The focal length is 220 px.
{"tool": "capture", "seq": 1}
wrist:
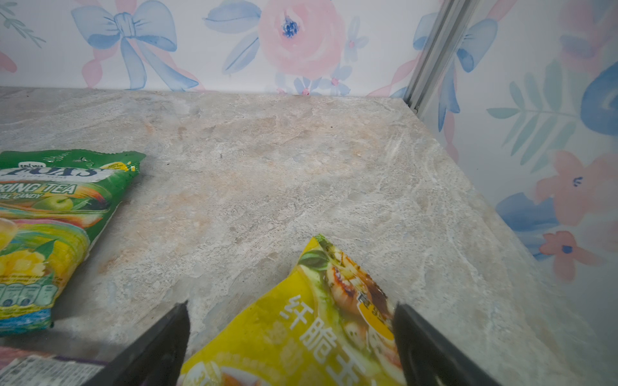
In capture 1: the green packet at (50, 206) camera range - 6.7 inches.
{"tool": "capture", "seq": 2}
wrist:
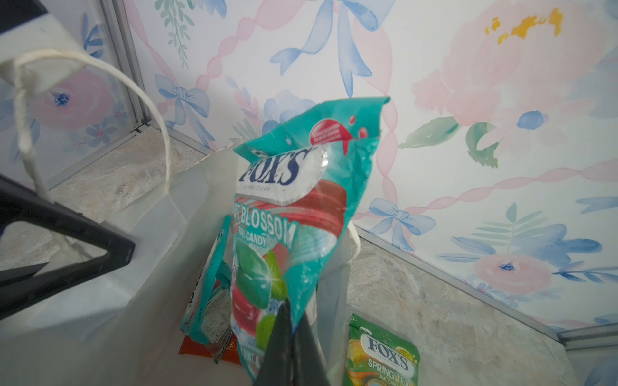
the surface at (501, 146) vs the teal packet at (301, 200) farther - The surface at (501, 146).
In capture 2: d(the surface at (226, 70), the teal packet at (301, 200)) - 17.2 inches.
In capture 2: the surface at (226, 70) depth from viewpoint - 16.9 inches.
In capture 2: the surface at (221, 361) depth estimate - 12.2 inches.
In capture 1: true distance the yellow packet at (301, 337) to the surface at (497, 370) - 5.5 inches.
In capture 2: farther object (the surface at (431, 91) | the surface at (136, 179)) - The surface at (136, 179).
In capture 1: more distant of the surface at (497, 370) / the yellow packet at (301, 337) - The surface at (497, 370).
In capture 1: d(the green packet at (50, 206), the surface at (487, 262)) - 14.7 inches.
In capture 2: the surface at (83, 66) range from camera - 4.3 inches.
